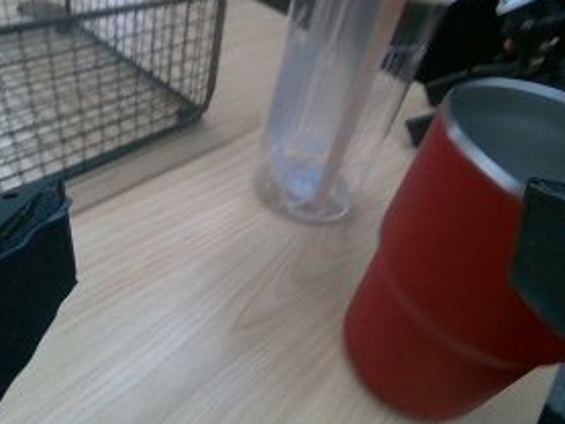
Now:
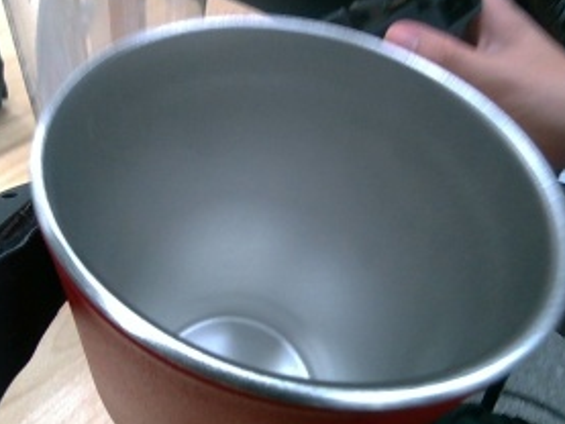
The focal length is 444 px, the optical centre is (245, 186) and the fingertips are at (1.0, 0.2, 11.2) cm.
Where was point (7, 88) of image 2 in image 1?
[209, 104]
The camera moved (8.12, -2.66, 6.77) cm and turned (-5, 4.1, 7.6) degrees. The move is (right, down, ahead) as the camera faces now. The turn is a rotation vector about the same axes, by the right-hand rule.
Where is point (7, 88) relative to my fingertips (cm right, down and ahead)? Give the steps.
Match in image 1: (209, 104)
Lens distortion: small
Corrected for the turn = (209, 104) rotated by (5, -4.1, -7.6) degrees = (162, 70)
Shift in x = 162 - 7 = 155 px
Pixels from centre = 162 - 245 = -83 px
Depth = (focal length * move right - pixels from centre * move ahead) / shift = (444 * 8.12 - (-83) * 6.77) / 155 = (3605.28 - (-561.91)) / 155 = 4167.19 / 155 = 26.9 cm
Right of the camera = (x - centre x) * depth / focal length = (7 - 245) * 26.9 / 444 = -14.4 cm
Down from the camera = (y - centre y) * depth / focal length = (88 - 186) * 26.9 / 444 = -5.9 cm
Offset = (right, down, depth) - fingertips = (-14.4, -5.9, 26.9) - (1.0, 0.2, 11.2) = (-15.4, -6.1, 15.7) cm
Between the fingers? no
